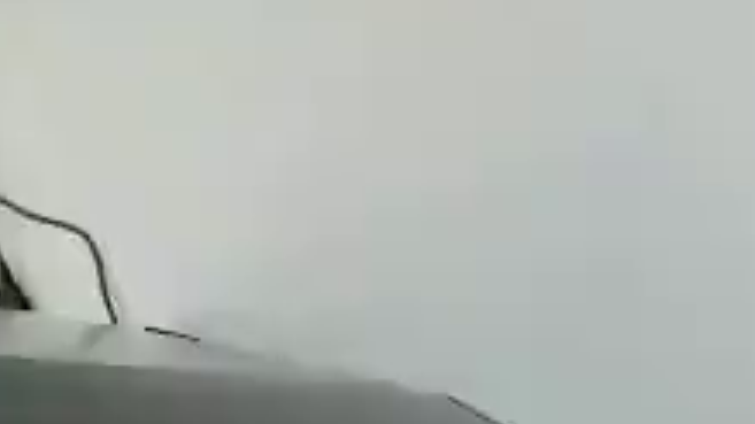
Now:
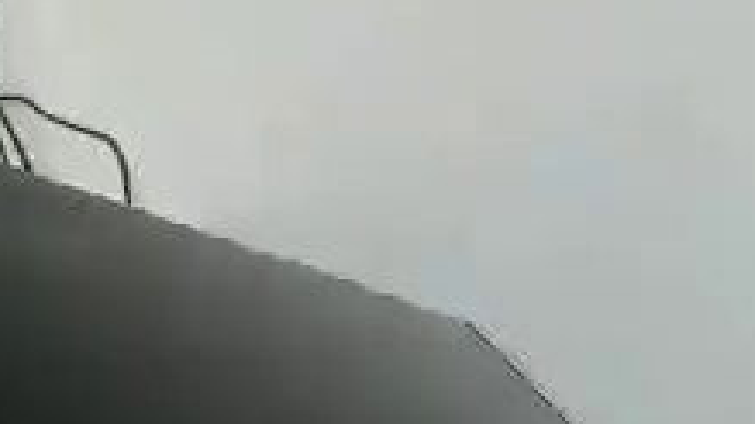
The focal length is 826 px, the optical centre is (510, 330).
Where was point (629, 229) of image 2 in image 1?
[601, 291]
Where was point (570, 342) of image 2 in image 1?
[551, 408]
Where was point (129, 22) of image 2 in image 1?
[95, 114]
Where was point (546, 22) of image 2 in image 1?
[505, 91]
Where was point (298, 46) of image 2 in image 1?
[263, 129]
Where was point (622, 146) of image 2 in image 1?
[588, 209]
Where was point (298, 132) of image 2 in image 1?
[268, 214]
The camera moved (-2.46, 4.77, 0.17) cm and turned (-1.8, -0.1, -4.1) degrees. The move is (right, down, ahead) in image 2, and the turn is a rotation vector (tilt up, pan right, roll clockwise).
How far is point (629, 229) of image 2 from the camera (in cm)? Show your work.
Same point in image 1: (601, 291)
Lens distortion: small
With the camera's turn undone = (601, 291) rotated by (1.8, 0.1, 4.1) degrees = (606, 272)
Parallax in y = 272 − 229 = 43 px
Pixels from centre = 272 − 330 = -58 px
Depth = (focal length × move down − pixels from centre × move ahead) ÷ parallax = (826 × 4.77 − (-58) × 0.17) ÷ 43 = (3940.02 − (-9.86)) ÷ 43 = 3949.88 ÷ 43 = 91.9 cm
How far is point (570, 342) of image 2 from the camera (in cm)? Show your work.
Same point in image 1: (551, 408)
Lens distortion: small
With the camera's turn undone = (551, 408) rotated by (1.8, 0.1, 4.1) degrees = (548, 385)
Parallax in y = 385 − 342 = 43 px
Pixels from centre = 385 − 330 = 55 px
Depth = (focal length × move down − pixels from centre × move ahead) ÷ parallax = (826 × 4.77 − 55 × 0.17) ÷ 43 = (3940.02 − 9.35) ÷ 43 = 3930.67 ÷ 43 = 91.4 cm
